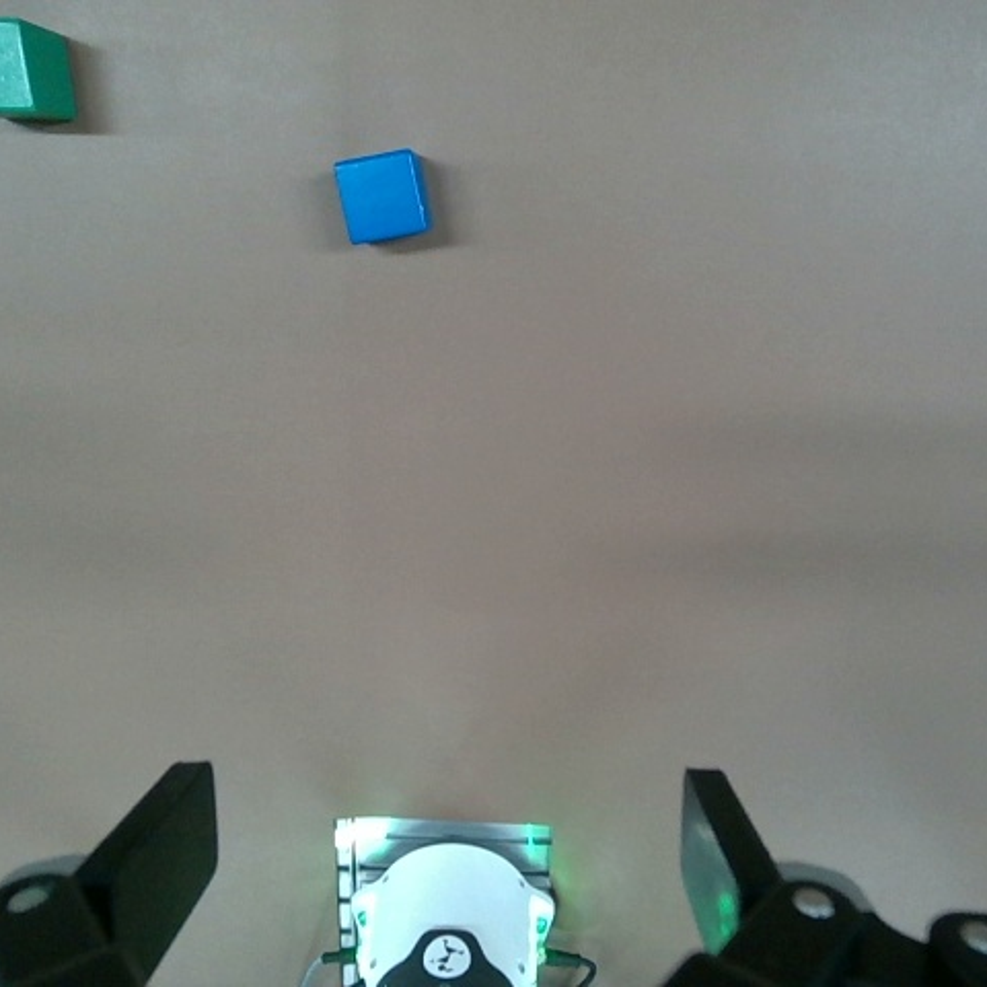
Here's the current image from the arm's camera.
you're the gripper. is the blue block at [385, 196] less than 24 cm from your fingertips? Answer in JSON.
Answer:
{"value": false}
